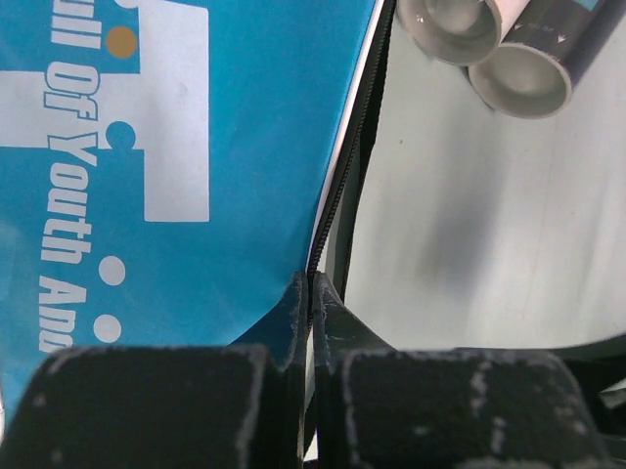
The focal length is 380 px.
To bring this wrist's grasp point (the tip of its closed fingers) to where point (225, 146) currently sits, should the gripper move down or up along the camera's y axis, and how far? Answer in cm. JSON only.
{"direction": "up", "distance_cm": 5.6}

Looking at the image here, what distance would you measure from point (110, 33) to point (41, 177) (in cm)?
6.6

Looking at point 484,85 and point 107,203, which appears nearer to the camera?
point 107,203

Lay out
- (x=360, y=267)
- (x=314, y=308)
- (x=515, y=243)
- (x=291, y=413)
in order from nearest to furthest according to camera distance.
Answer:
(x=291, y=413) < (x=314, y=308) < (x=360, y=267) < (x=515, y=243)

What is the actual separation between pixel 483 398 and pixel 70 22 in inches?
7.53

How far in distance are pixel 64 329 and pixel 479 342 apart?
302 millimetres

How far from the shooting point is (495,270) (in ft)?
1.042

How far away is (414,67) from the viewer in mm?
253

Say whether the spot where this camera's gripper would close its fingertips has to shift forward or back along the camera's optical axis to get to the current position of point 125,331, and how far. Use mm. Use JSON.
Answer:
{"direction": "forward", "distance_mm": 22}

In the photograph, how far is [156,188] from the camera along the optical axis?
0.162 meters

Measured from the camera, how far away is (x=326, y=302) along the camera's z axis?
4.38 inches

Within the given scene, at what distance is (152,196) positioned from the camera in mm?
163

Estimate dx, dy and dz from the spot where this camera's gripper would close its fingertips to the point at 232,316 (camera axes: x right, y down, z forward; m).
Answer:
(-0.036, 0.017, 0.020)

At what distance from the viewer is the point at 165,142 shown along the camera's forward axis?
0.524 feet

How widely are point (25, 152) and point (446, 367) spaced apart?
0.617ft

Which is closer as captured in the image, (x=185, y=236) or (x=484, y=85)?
(x=185, y=236)

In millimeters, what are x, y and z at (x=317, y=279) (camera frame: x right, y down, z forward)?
(0, 15, 135)

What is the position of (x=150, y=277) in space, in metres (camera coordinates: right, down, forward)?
(-0.074, 0.018, 0.169)

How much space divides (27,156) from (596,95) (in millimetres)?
411

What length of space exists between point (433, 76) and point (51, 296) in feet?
0.846

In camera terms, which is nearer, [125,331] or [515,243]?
[125,331]

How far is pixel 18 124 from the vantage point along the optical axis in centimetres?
15.6

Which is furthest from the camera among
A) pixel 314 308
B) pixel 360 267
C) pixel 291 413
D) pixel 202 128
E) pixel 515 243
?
pixel 515 243

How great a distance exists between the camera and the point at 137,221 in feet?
0.539

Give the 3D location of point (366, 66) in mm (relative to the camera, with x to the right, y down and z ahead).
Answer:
(20, -69, 153)

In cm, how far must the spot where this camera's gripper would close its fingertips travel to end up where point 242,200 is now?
4.7

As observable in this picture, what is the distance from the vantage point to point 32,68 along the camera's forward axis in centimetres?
15.3
